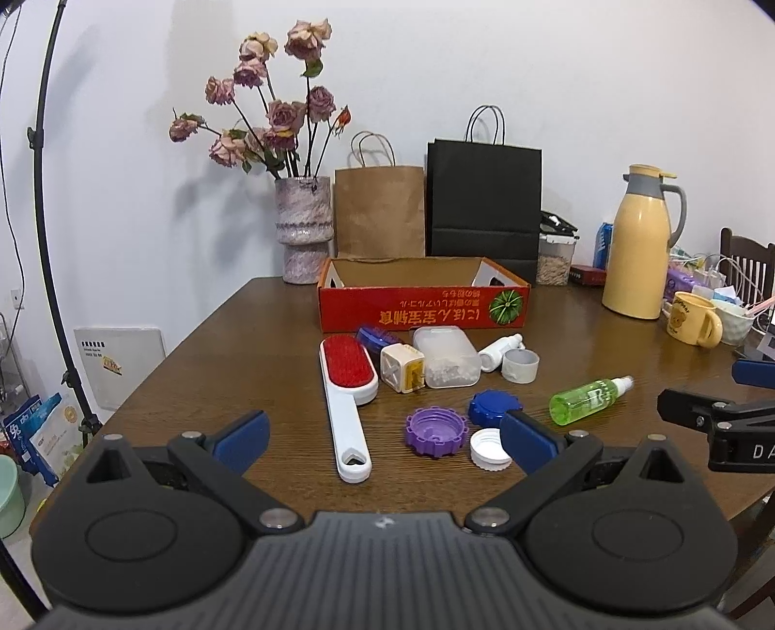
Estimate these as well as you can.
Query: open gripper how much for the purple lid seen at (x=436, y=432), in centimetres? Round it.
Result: Something like 5 cm.
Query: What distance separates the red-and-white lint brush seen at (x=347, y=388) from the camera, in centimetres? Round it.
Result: It's roughly 36 cm from the lens.
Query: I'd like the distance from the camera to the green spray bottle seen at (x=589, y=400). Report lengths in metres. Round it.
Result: 0.32 m, roughly.
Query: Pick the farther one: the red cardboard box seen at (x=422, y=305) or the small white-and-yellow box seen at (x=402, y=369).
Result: That's the red cardboard box.
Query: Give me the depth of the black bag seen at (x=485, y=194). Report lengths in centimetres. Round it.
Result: Around 75 cm.
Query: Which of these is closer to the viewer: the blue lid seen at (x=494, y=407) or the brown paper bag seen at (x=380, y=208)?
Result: Pretty sure it's the blue lid.
